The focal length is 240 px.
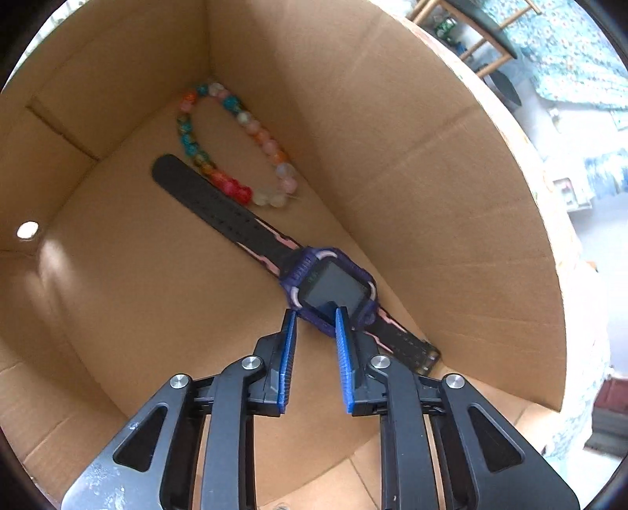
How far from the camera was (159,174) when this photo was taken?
133mm

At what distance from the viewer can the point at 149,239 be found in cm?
13.4

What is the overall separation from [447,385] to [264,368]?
6.2cm

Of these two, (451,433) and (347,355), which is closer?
(451,433)

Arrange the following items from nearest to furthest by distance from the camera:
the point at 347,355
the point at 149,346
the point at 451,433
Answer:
1. the point at 451,433
2. the point at 347,355
3. the point at 149,346

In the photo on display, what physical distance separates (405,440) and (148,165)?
0.203 metres

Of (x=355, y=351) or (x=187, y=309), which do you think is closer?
(x=355, y=351)

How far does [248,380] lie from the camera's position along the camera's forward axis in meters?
0.069

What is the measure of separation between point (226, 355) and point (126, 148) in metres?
0.173

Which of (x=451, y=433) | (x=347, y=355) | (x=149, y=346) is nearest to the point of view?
(x=451, y=433)

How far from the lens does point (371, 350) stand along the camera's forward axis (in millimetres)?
87

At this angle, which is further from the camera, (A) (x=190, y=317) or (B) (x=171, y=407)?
(A) (x=190, y=317)

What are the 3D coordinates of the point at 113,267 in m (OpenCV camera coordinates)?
(-0.148, 0.007, 0.125)

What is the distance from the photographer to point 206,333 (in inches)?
5.73

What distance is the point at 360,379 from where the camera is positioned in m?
0.073

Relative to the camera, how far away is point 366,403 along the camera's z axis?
6.4 cm

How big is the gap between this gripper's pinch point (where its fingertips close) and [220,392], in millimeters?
76

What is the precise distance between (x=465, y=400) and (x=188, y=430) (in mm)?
86

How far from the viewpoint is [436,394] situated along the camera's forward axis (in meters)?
0.065

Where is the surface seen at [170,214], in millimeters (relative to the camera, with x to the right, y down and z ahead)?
(-102, -30, 139)

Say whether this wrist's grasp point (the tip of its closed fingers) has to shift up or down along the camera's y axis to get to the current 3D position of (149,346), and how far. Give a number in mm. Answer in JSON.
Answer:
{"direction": "down", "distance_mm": 27}

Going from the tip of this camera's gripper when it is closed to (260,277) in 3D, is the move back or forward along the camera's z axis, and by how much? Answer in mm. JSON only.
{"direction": "forward", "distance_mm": 28}

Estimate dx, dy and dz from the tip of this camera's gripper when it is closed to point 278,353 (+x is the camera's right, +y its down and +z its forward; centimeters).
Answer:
(-1.7, -0.1, -4.5)

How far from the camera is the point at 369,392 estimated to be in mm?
67

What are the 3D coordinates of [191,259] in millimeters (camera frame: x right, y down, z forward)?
(-85, 1, 143)

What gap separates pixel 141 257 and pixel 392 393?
0.544 feet

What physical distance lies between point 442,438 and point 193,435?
0.078 m
